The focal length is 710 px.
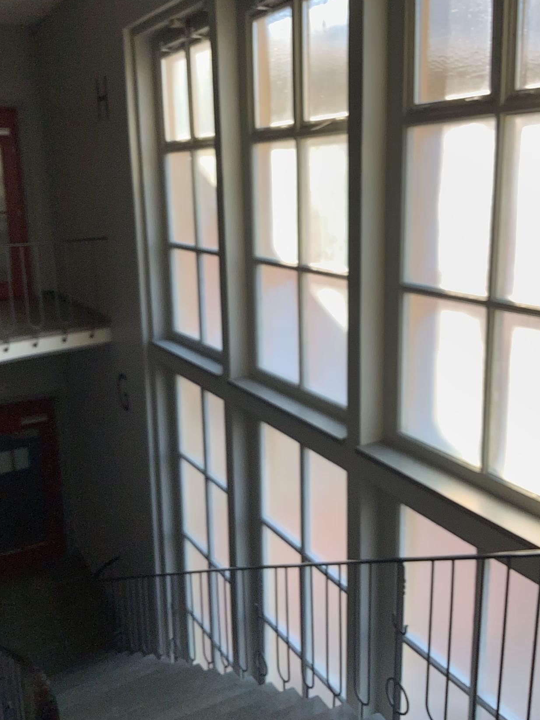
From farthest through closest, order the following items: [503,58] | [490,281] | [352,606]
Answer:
[352,606], [490,281], [503,58]

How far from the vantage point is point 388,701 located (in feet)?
13.9

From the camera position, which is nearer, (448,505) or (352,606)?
(448,505)

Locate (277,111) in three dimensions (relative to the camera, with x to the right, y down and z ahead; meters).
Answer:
(0.05, -1.62, 4.58)

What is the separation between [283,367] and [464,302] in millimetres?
1839

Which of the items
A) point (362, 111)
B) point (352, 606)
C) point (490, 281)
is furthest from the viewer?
point (352, 606)

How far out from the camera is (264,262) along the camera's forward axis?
489 centimetres

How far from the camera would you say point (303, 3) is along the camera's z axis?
13.7ft

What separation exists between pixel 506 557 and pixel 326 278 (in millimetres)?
2027

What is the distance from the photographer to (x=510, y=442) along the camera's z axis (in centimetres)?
320

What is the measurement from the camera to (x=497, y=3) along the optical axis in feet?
9.39

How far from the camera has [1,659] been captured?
4262 millimetres

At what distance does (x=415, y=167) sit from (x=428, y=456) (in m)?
1.51

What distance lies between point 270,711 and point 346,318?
2376 millimetres

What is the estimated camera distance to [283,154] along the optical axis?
4.65 m

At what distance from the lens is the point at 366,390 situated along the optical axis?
395 centimetres

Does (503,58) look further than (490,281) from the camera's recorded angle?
No

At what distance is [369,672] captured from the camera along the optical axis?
14.3 feet

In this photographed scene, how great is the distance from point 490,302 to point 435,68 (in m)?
1.29

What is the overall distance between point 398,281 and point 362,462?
1037 mm

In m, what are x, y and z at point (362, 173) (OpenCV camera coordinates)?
(0.48, -0.97, 3.65)

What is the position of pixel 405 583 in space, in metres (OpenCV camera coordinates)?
(0.77, 1.27, 4.06)
